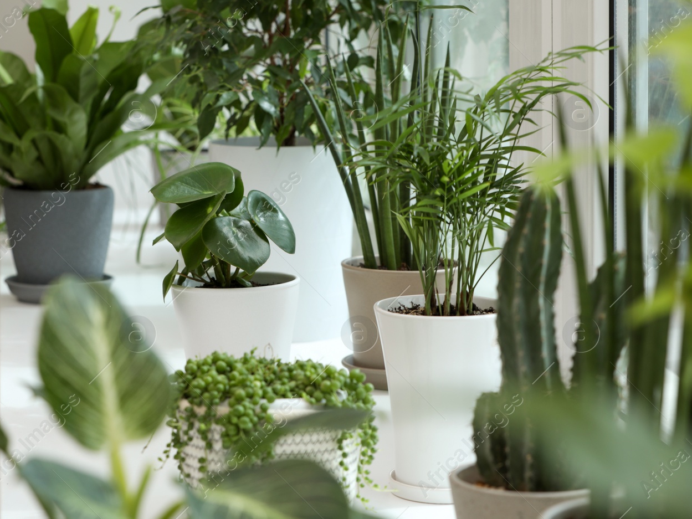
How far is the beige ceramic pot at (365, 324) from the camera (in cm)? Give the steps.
Endpoints: (381, 268), (382, 385)
Physical size: about 11.4 cm
Size in pixels = sqrt((382 - 381)^2 + (385 - 268)^2) = 117 px
Focal length: about 2130 px
Depth = focal length * physical size / size in pixels = 2130 * 11.4 / 117 = 207.5 cm
